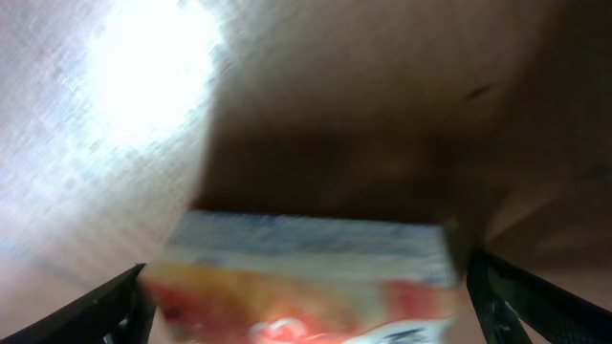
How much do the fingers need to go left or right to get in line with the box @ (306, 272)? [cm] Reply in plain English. Roughly 0.1 cm right.
